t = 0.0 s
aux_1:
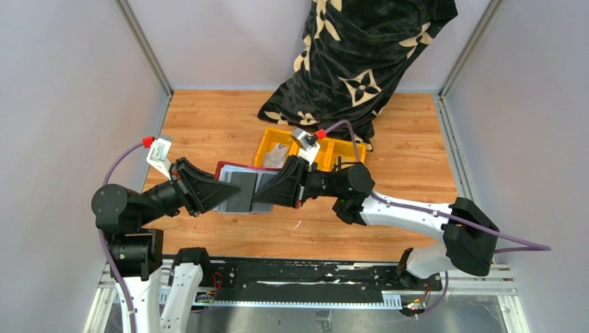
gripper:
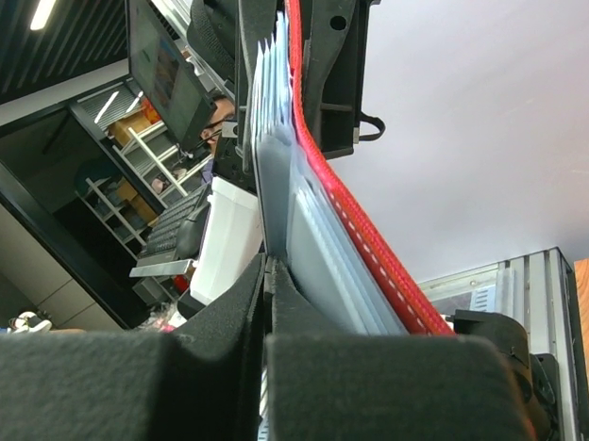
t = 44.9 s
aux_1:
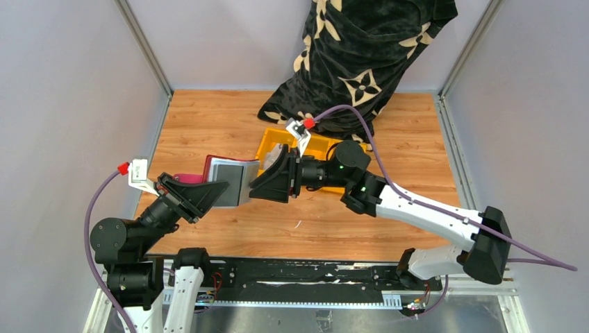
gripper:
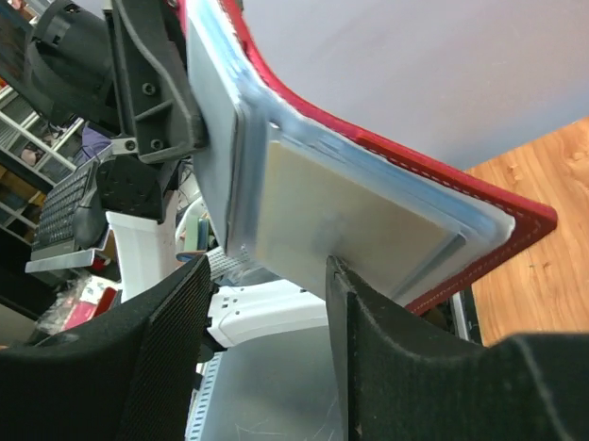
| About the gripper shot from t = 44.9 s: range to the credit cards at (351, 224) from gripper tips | 3.9 centimeters |
